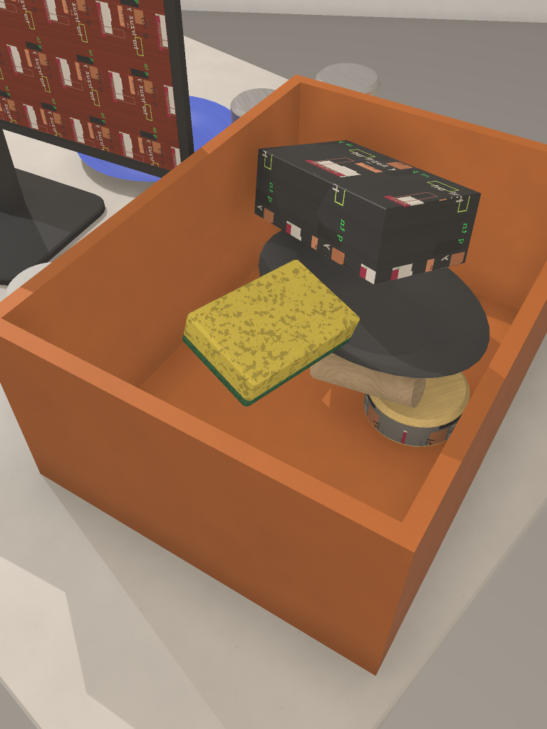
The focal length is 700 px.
Between the box @ (365, 208) and the sponge @ (269, 331), the distance is 5.0 inches.
The sponge @ (269, 331) is at a depth of 18.7 inches.
Looking through the camera, the cylinder @ (369, 380) is about 21.7 inches away.
Of point (494, 340) and the box @ (365, 208), the one nearer the lens is the box @ (365, 208).
